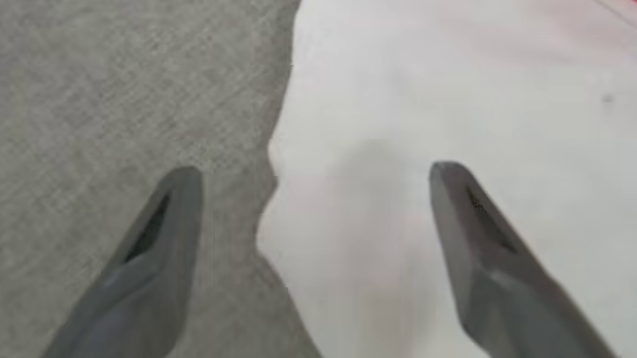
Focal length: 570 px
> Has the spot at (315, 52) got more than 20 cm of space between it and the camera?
No.
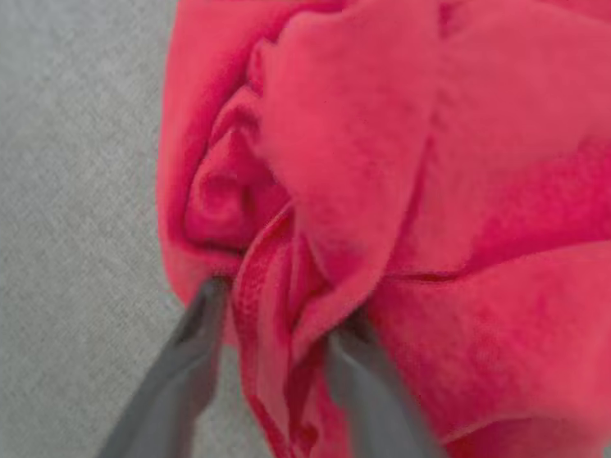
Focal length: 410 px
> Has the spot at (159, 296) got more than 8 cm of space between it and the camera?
Yes.
